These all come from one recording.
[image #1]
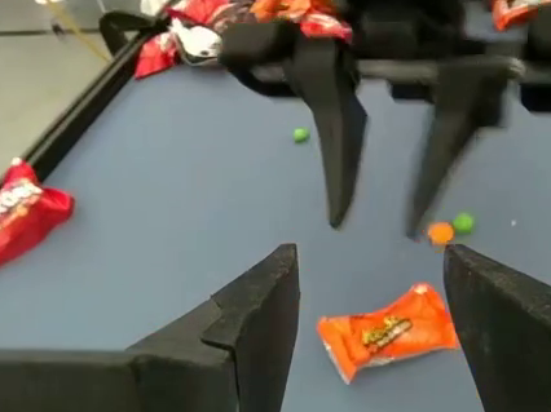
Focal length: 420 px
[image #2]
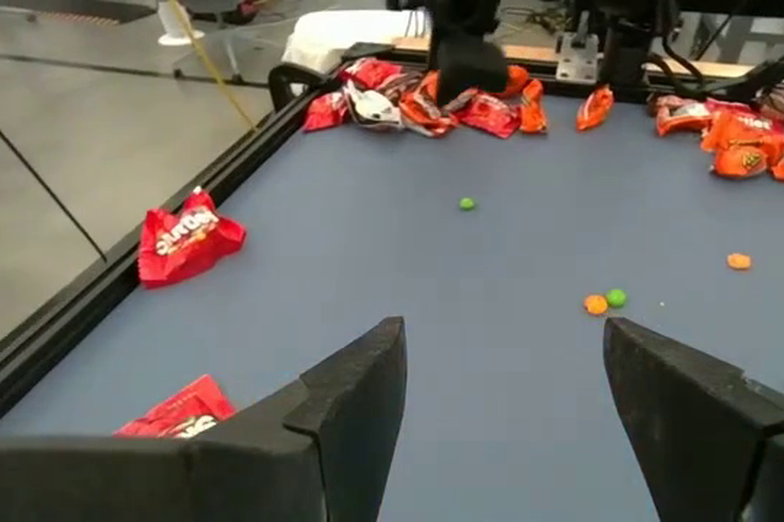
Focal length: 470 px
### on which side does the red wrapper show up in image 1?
left

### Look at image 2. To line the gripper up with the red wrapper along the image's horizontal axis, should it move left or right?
left

